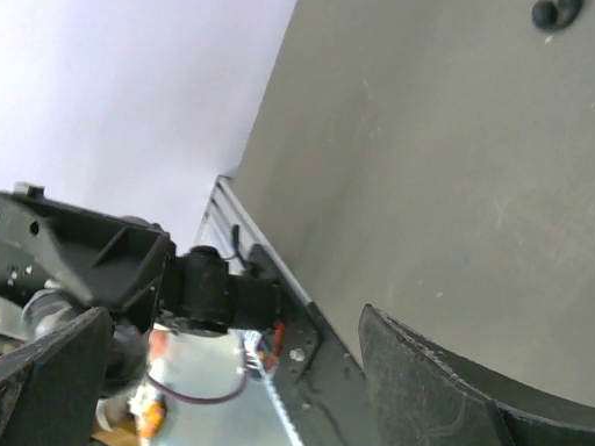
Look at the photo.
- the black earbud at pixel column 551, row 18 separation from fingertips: 29 centimeters
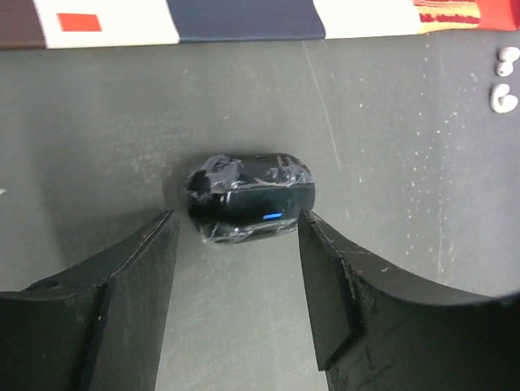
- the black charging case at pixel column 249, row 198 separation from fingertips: 1 centimeter
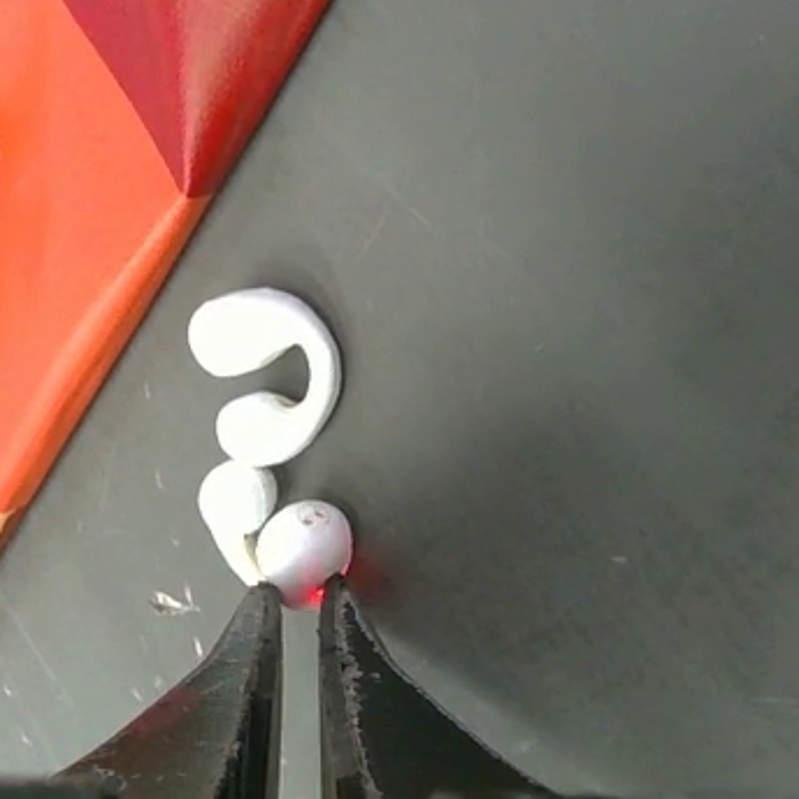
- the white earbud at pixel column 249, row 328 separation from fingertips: 5 centimeters
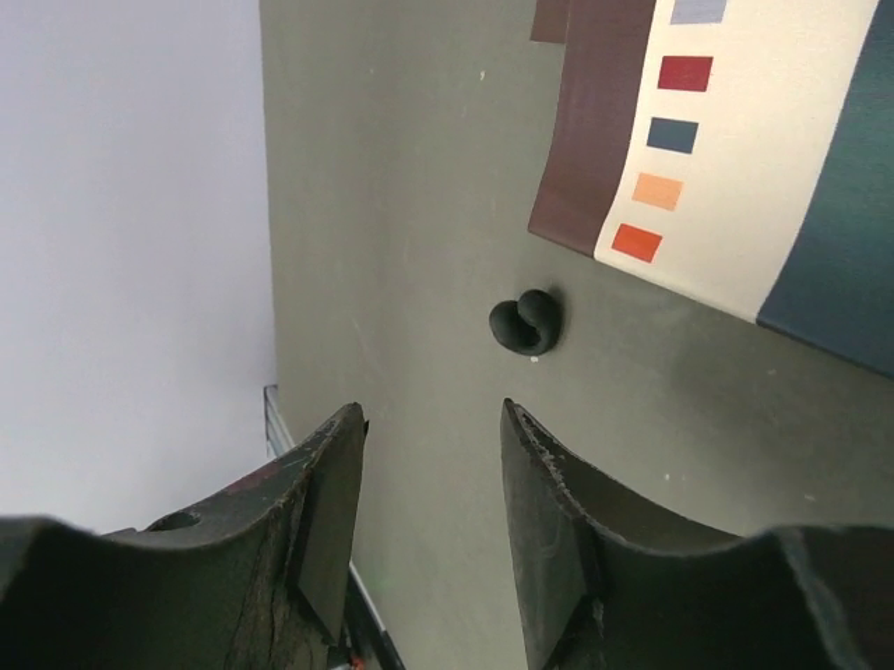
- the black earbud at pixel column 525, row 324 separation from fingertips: 6 centimeters
